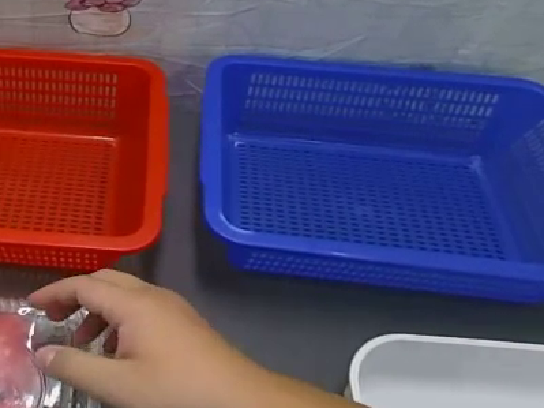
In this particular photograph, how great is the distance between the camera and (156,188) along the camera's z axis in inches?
21.52

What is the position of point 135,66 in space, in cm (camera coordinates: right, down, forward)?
(-13.4, -15.5, 64.6)

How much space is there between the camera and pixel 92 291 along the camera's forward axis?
392 mm

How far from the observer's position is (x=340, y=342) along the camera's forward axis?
614 mm

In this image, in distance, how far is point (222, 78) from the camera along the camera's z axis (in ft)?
2.21

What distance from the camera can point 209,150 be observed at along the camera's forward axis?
0.60 m

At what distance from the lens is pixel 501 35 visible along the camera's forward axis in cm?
74.7

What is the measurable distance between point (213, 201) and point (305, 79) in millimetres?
242

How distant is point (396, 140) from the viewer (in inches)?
31.39

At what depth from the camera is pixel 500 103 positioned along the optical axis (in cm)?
76.4

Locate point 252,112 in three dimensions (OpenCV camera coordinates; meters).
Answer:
(-0.019, -0.111, 0.734)

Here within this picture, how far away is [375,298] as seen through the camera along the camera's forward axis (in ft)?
2.15

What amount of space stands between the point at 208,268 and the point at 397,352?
0.18 m

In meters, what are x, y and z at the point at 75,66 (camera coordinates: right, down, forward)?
(-0.201, -0.159, 0.646)
